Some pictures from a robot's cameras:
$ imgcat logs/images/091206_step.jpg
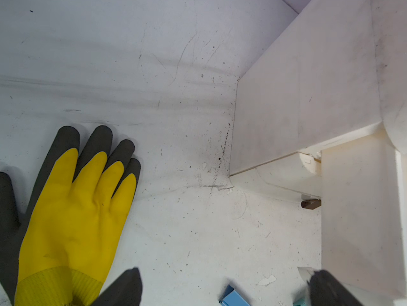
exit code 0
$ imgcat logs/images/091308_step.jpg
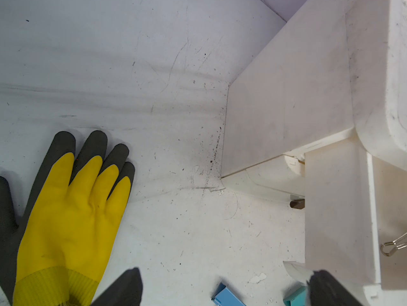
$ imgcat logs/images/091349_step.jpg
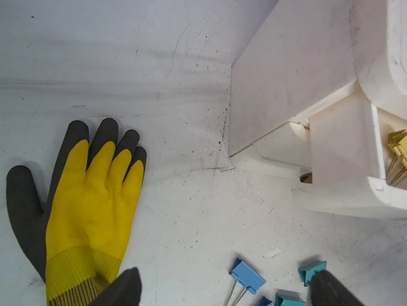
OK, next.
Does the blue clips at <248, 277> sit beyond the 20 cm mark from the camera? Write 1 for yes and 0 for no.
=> 1
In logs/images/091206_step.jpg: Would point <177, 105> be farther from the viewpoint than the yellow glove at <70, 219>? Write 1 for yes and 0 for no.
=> 1
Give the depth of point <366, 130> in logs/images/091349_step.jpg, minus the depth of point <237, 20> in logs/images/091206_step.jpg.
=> -27.7 cm
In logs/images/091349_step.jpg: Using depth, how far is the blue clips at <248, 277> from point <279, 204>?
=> 12.6 cm
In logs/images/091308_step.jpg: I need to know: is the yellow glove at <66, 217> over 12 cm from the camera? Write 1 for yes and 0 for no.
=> 1
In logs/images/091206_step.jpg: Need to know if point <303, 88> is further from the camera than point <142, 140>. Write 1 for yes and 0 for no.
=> 0
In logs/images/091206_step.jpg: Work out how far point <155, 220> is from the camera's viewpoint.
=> 29.2 cm
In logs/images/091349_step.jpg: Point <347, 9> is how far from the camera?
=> 17.0 cm
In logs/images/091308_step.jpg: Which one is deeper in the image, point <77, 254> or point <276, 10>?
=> Point <276, 10>
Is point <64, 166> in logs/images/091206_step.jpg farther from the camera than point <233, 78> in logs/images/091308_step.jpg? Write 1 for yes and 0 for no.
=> 0
